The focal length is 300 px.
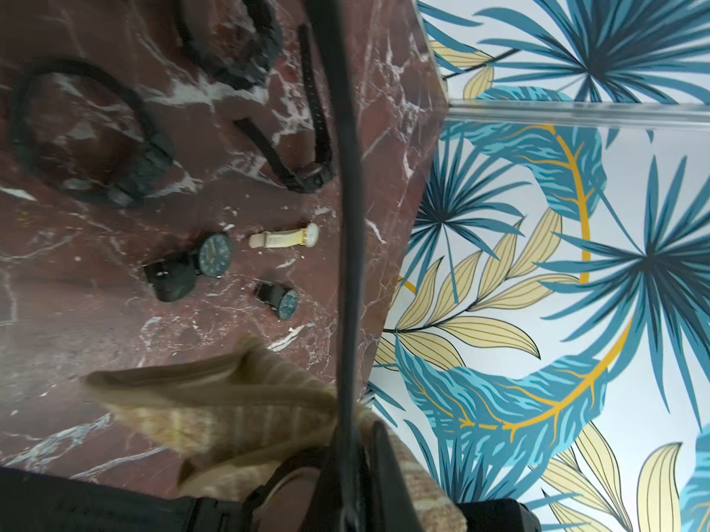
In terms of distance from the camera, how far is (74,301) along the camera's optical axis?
0.704 feet

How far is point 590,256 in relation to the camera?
2.011ft

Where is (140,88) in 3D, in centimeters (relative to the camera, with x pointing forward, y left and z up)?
(21.4, 15.2, 11.9)

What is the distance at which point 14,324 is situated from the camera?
19.2 cm

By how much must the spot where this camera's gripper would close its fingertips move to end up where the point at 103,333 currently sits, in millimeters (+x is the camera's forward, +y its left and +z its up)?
(140, 198, 1)

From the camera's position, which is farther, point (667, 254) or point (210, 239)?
point (667, 254)

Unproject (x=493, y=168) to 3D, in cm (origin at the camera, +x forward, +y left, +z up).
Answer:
(72.5, -34.0, 22.3)

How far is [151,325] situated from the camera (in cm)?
26.4

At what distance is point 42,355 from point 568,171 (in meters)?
0.854

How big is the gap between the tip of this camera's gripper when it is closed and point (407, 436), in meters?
0.762

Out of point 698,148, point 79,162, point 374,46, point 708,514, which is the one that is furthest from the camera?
point 698,148

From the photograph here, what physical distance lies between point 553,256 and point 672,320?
21.8 centimetres

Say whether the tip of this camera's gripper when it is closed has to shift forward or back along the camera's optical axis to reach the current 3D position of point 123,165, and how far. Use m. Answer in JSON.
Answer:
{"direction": "forward", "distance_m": 0.121}

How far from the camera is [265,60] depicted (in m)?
0.234

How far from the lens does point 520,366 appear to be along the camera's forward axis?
0.649 meters

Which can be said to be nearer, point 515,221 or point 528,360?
point 528,360

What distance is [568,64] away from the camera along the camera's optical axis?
1.810 ft

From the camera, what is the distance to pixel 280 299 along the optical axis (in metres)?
0.358

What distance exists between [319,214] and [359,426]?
351 millimetres

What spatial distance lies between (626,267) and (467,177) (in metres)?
0.372

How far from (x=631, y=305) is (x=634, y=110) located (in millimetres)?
367

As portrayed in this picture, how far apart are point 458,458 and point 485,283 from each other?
0.386m

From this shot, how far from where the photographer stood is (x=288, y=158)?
344 millimetres

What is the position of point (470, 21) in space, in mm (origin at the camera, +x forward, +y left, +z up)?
(529, -207, 408)

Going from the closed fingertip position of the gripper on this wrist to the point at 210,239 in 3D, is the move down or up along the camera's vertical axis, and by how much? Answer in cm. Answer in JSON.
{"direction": "up", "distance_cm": 7.3}

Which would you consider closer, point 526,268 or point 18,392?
point 18,392

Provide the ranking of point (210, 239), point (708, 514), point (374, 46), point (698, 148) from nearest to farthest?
point (210, 239) → point (374, 46) → point (708, 514) → point (698, 148)
